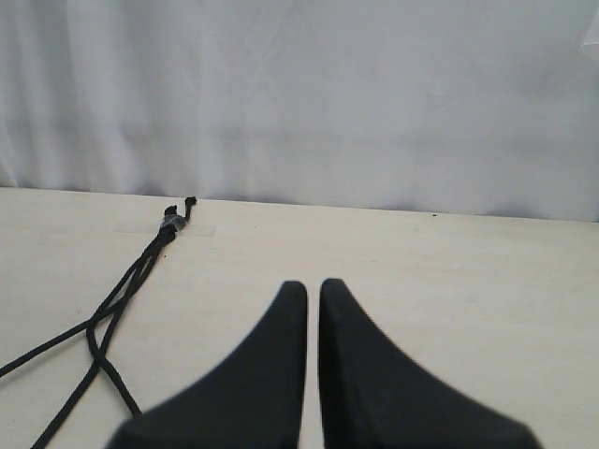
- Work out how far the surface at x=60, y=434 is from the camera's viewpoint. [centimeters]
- Roughly 34.9 cm.
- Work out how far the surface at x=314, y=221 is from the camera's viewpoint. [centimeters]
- Roughly 69.7 cm.
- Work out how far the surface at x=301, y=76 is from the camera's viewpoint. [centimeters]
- Roughly 65.7 cm.
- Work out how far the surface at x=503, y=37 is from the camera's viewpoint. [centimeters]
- Roughly 60.4 cm.
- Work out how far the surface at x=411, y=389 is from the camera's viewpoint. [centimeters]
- Roughly 6.7 cm.
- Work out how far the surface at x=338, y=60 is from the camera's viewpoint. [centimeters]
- Roughly 64.1 cm.
